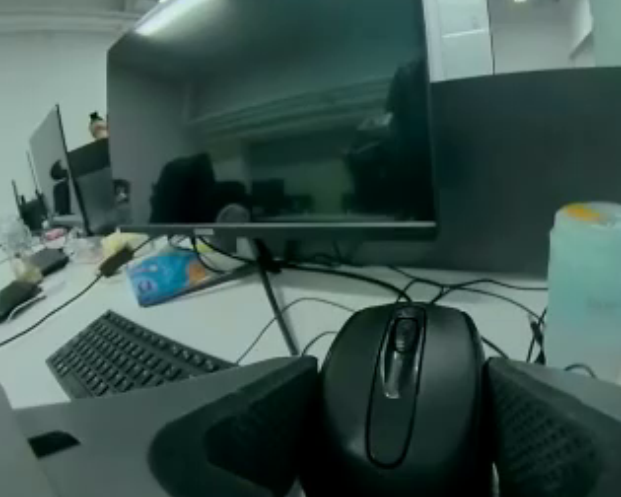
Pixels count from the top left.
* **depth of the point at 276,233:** 39.0 centimetres.
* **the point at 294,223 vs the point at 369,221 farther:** The point at 294,223.
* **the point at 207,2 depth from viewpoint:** 35.8 centimetres.
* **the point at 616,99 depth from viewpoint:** 17.4 centimetres.
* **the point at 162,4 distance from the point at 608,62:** 297.1 centimetres.
